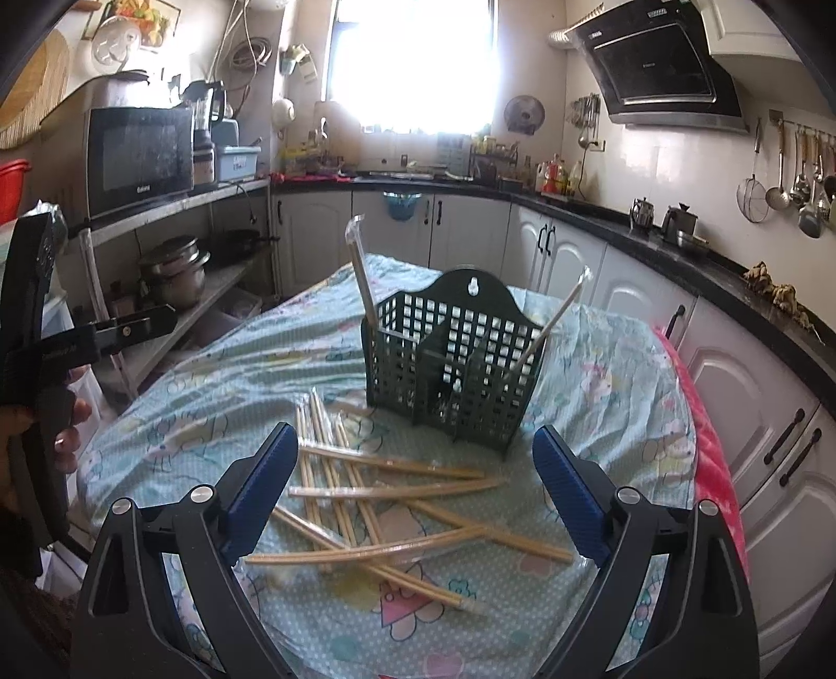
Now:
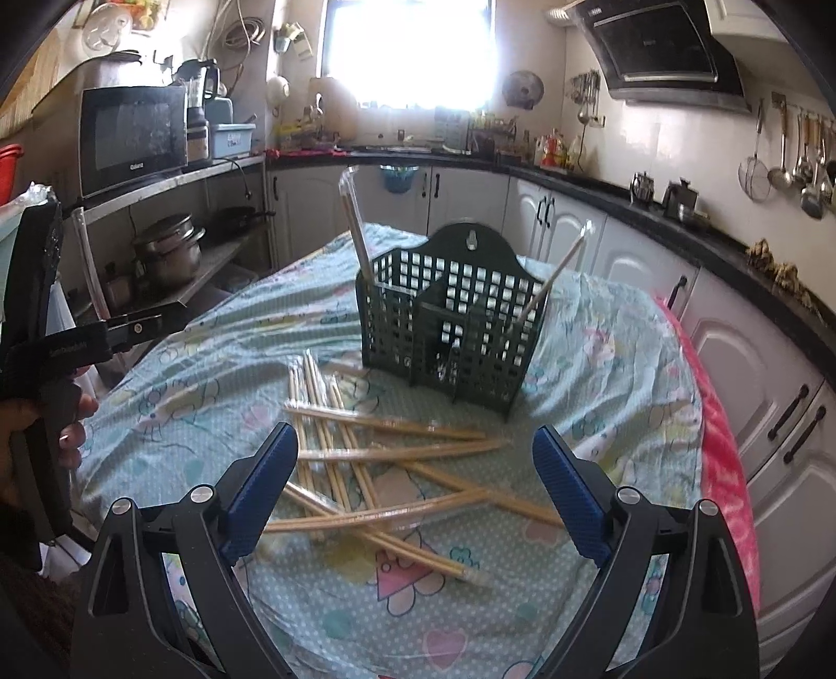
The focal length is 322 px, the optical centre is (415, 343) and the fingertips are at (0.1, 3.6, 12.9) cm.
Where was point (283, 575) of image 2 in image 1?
[293, 603]
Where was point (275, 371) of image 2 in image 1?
[282, 408]
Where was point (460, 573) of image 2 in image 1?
[458, 602]
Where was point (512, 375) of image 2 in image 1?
[510, 417]
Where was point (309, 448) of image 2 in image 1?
[316, 486]
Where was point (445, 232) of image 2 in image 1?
[448, 278]
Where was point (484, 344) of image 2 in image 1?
[484, 387]
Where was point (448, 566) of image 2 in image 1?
[446, 597]
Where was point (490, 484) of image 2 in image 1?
[488, 521]
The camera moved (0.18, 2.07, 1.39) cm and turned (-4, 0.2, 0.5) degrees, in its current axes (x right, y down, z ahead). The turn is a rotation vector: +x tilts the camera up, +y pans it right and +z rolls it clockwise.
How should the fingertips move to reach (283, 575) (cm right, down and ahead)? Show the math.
In image 1: (293, 603)
Lens distortion: too large to triangulate
Depth by eye ≈ 16.6 cm
Right of the camera ≈ -9.1 cm
Down from the camera ≈ 16.1 cm
From the fingertips = (right, down, depth) - fingertips = (-9.1, 16.1, 16.6) - (0.1, 3.6, 12.9) = (-9.2, 12.5, 3.7) cm
Between the fingers? no
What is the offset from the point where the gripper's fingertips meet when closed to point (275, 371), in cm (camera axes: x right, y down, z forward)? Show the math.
In image 1: (282, 408)
Lens distortion: too large to triangulate
Depth by eye ≈ 33.7 cm
Right of the camera ≈ -15.7 cm
Down from the camera ≈ 3.2 cm
From the fingertips = (right, down, depth) - fingertips = (-15.7, 3.2, 33.7) - (0.1, 3.6, 12.9) = (-15.8, -0.4, 20.8) cm
Between the fingers? no
